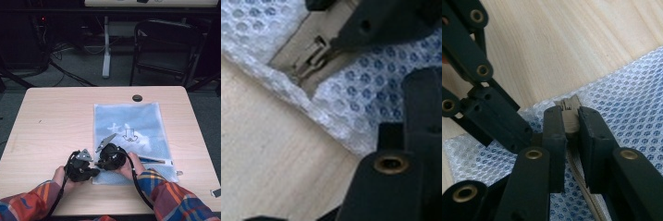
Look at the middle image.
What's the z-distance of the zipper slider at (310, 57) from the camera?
0.109 m
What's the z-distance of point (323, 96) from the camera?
0.112 m
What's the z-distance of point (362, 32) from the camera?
0.088 m
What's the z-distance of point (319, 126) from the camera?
0.116 m
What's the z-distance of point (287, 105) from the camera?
0.118 m
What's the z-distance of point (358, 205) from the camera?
0.049 m
